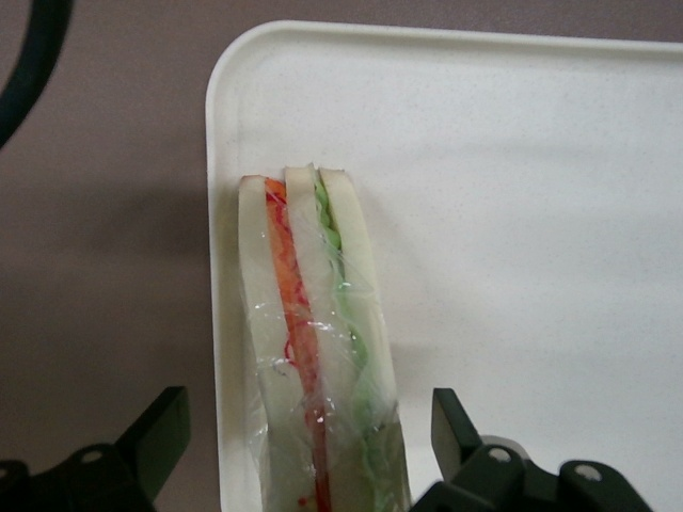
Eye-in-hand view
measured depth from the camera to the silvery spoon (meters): Silvery spoon not found.
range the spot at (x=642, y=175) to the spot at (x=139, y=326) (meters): 0.25
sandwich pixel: (x=310, y=309)
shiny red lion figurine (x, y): No shiny red lion figurine in this image.
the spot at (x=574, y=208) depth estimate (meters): 0.19
